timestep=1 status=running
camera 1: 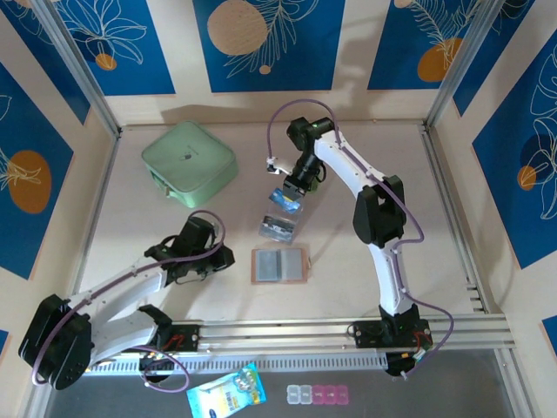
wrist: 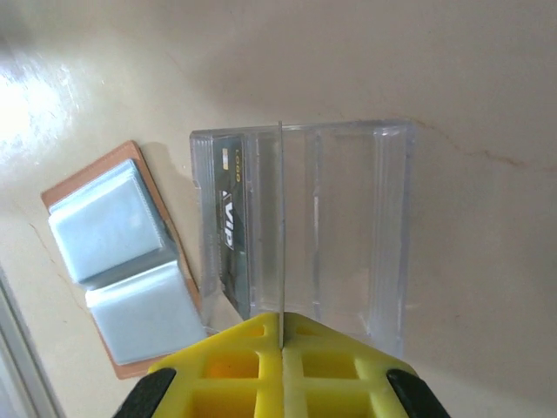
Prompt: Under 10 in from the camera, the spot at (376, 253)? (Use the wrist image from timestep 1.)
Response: yes

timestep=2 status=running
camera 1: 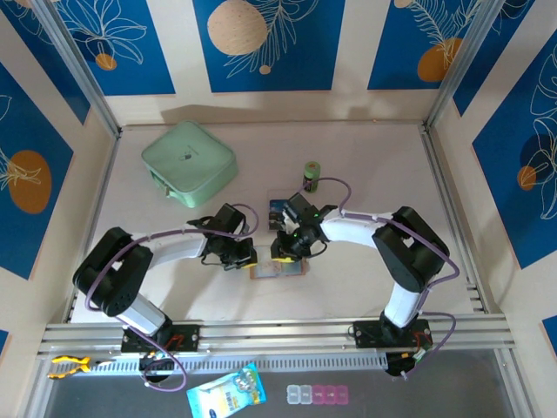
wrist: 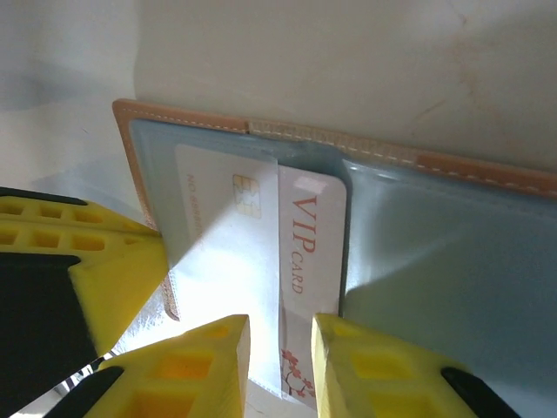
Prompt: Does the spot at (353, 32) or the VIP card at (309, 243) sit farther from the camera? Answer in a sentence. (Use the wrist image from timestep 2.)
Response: The farther one is the VIP card at (309, 243).

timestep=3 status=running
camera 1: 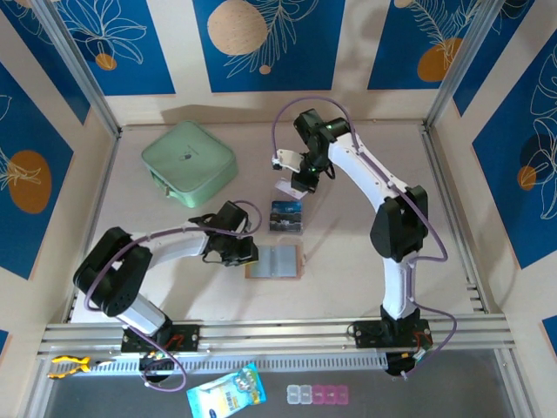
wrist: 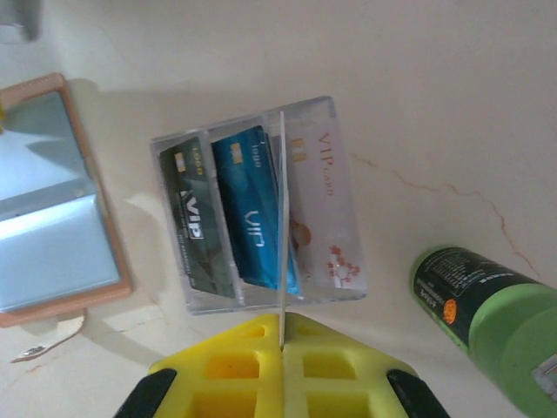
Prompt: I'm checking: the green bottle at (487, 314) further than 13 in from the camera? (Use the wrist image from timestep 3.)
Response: no

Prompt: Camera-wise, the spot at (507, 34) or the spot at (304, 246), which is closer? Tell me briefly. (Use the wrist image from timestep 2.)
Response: Closer: the spot at (507, 34)

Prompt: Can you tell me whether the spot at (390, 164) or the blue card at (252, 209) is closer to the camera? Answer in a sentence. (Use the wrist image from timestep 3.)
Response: The nearer one is the blue card at (252, 209).

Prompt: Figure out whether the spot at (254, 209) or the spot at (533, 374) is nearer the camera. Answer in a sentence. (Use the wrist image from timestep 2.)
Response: It's the spot at (533, 374).

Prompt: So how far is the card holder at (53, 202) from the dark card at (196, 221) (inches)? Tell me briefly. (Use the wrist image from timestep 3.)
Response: About 4.2 in apart.

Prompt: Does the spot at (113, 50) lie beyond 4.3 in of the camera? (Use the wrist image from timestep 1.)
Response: yes

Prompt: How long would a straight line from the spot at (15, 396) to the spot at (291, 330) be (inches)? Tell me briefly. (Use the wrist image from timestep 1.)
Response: About 15.1 in, straight-line.

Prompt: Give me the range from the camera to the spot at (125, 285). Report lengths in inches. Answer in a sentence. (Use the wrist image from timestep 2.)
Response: Its depth is about 4.5 in.

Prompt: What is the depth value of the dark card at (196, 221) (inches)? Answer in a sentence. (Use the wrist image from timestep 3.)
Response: It's 8.1 in away.

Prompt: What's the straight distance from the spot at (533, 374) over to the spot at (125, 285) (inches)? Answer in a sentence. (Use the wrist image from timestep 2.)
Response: My estimate is 4.5 in.

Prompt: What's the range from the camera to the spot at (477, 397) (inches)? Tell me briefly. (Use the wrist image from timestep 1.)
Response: Estimated at 7.0 in.

